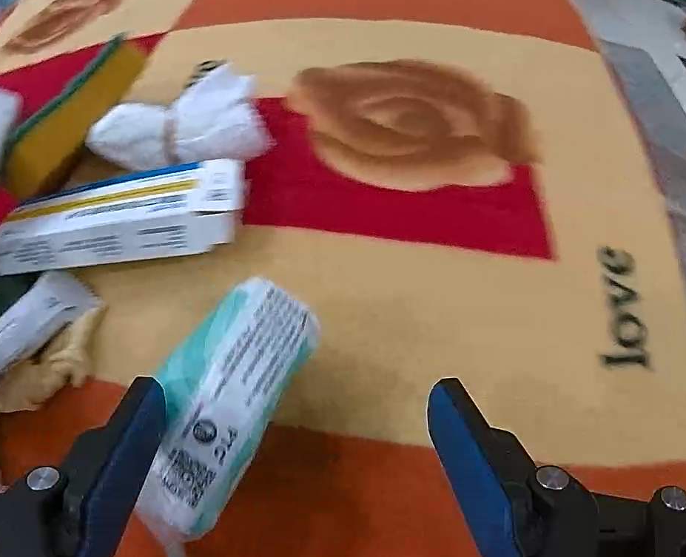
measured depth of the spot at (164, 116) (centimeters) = 19.8
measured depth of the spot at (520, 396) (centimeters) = 15.7
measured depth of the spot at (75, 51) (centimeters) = 30.9
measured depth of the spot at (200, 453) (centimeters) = 10.9
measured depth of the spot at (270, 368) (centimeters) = 12.6
